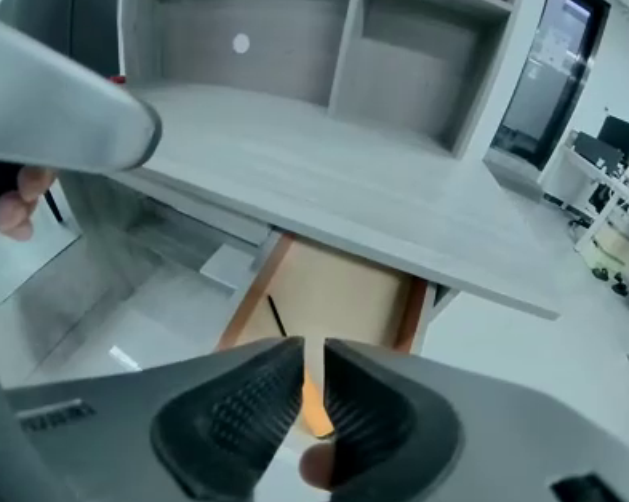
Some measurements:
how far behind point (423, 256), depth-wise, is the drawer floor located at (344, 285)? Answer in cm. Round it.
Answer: 14
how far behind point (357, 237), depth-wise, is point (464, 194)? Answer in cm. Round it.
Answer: 10
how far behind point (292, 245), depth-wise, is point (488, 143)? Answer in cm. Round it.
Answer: 11
